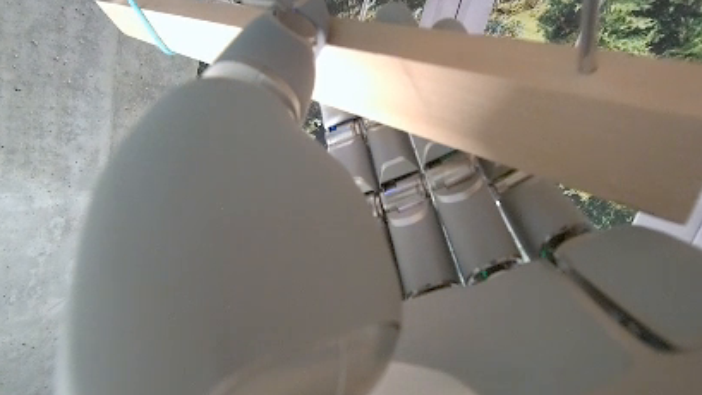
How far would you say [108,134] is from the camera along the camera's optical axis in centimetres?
98.3

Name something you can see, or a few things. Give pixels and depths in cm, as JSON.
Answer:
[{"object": "slat", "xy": [512, 98], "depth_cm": 8.7}]

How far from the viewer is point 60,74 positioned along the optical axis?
2.853 ft

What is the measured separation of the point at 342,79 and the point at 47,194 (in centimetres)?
109.1

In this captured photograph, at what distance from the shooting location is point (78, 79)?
0.896 m

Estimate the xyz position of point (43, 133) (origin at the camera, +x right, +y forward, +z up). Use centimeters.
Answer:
(-69.1, 88.9, 13.4)

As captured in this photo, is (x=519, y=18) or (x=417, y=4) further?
(x=417, y=4)

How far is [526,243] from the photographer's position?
0.308 ft

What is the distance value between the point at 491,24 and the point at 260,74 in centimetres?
48.0

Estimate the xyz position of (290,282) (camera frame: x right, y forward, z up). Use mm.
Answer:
(-8, 51, -10)

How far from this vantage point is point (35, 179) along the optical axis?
91.3 cm

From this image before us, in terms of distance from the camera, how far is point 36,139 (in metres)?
0.886

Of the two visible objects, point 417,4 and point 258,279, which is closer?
point 258,279

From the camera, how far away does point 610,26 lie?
1.314 ft

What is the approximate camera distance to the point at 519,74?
85 millimetres

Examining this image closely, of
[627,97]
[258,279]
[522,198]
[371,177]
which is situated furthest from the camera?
[371,177]

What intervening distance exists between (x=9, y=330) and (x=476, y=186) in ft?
4.283

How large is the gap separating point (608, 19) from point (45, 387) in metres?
1.511
